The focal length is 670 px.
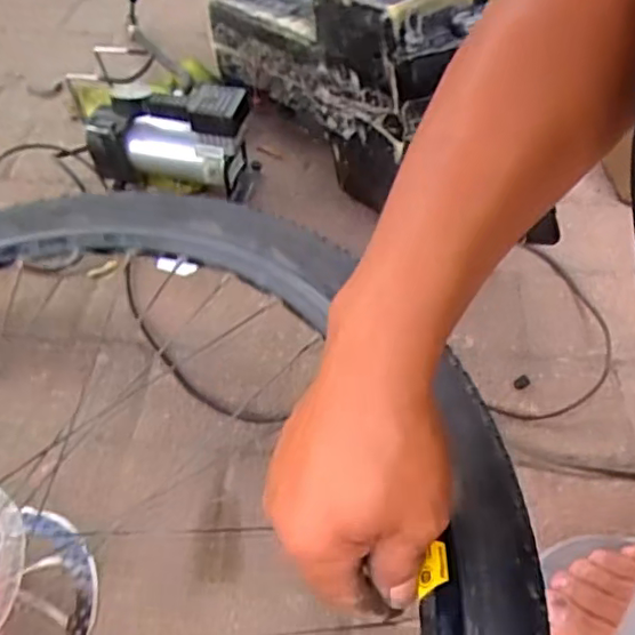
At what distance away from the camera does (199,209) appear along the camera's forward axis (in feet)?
1.73

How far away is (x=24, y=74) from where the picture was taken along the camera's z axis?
0.83 metres

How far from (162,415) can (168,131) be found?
0.915ft

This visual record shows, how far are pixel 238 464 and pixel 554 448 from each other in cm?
25.0

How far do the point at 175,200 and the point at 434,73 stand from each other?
23.2 cm

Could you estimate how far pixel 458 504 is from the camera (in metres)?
0.34

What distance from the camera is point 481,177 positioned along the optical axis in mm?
276

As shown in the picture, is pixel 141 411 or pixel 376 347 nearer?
pixel 376 347

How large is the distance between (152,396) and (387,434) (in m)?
0.33

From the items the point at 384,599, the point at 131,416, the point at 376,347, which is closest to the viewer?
the point at 376,347

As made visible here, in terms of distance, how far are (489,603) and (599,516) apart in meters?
0.23

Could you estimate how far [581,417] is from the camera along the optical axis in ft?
1.78

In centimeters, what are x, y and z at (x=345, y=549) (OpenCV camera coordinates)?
(1.2, 9.8, 28.5)

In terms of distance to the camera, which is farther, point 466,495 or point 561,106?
point 466,495

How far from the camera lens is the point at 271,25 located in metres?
0.66

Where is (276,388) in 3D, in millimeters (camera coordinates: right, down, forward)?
(-34, 59, 560)

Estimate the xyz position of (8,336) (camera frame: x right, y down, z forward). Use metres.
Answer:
(-0.274, 0.017, 0.596)

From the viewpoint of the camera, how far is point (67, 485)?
516 millimetres

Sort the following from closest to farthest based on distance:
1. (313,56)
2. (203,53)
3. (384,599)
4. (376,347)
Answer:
1. (376,347)
2. (384,599)
3. (313,56)
4. (203,53)

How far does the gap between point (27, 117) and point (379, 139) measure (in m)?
0.45

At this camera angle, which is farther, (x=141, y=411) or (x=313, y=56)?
(x=313, y=56)

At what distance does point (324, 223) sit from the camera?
69.0 centimetres

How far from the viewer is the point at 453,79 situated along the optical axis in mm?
298
